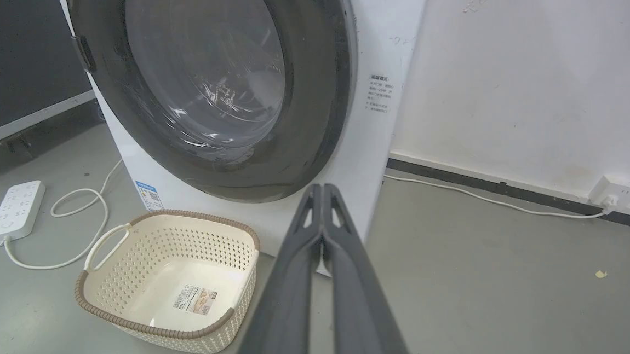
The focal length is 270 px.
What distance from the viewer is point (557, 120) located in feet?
2.40

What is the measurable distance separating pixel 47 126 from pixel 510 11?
170.6 centimetres

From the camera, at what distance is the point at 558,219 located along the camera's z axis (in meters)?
0.83

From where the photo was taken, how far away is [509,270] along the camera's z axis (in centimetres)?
68.3

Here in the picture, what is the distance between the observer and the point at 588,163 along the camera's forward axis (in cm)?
76.3

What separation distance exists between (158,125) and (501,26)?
0.84 metres

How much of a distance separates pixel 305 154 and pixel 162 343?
0.42 metres

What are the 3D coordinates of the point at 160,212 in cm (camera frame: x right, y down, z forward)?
(-34.0, 7.9, 58.7)

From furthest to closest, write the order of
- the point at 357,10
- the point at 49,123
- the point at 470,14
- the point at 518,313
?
the point at 49,123, the point at 470,14, the point at 518,313, the point at 357,10

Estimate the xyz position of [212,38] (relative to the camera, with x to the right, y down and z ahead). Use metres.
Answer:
(-0.164, -0.224, 0.427)

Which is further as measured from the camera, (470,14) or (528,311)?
(470,14)

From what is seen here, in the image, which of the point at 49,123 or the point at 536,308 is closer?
the point at 536,308

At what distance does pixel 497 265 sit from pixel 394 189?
36.5 centimetres

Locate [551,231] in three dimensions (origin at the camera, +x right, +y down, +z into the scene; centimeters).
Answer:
(72.1, 16.7, 78.9)

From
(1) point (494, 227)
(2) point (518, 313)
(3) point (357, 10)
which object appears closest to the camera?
(3) point (357, 10)

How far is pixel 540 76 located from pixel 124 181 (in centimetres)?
129.7

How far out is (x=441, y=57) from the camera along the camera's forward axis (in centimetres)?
74.9

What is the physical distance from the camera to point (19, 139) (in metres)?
0.93

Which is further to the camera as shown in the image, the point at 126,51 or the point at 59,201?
the point at 59,201

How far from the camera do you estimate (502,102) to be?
75.7 centimetres

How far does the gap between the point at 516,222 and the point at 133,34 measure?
1.08 m

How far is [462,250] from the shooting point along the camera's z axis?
2.400ft

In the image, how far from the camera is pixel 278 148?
0.40m
